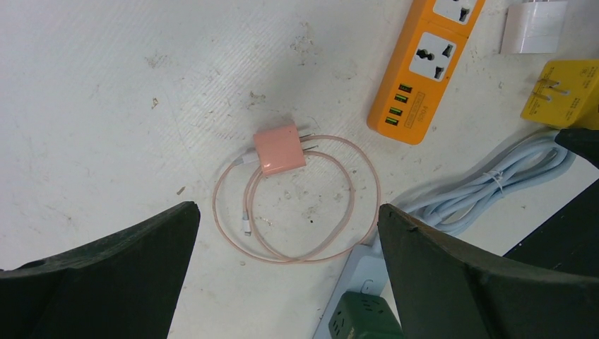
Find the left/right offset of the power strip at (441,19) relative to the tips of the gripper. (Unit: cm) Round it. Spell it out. Right by twelve centimetres.
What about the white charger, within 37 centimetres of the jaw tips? Yep.
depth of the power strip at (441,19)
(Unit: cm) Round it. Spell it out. Twenty-six centimetres.
